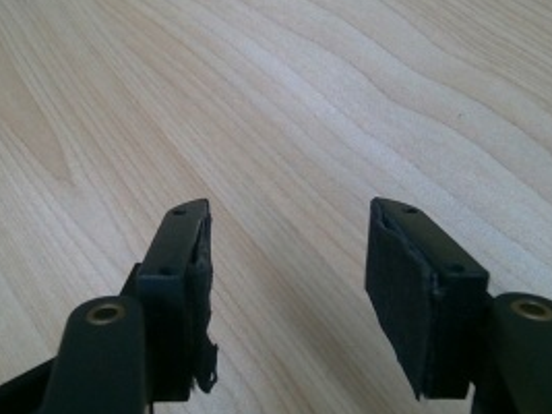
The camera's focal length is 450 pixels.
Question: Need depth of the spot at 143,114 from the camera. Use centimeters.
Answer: About 17.0 cm.

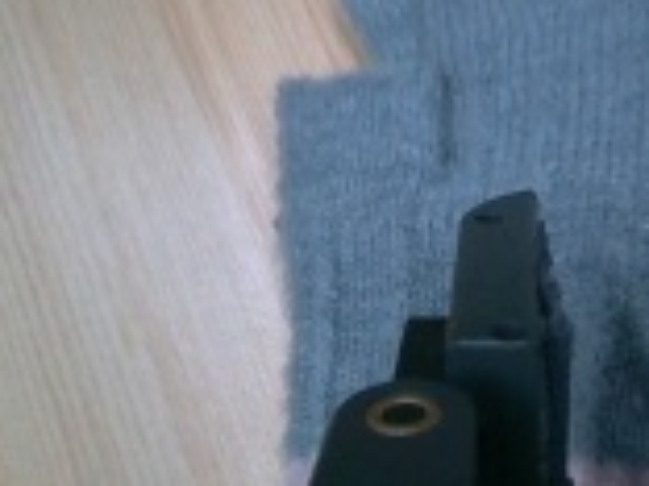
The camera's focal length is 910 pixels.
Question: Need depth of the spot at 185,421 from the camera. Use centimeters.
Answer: About 17.5 cm.

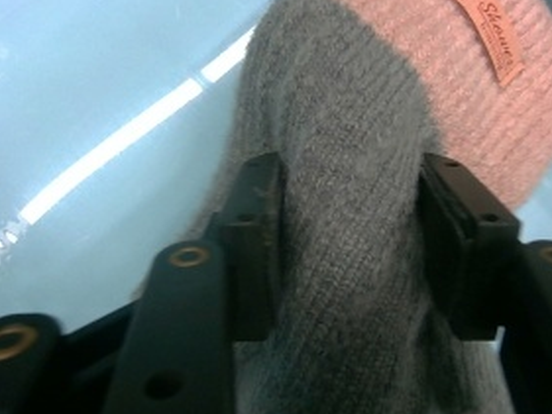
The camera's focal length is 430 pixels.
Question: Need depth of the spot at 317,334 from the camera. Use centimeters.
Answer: About 8.4 cm.

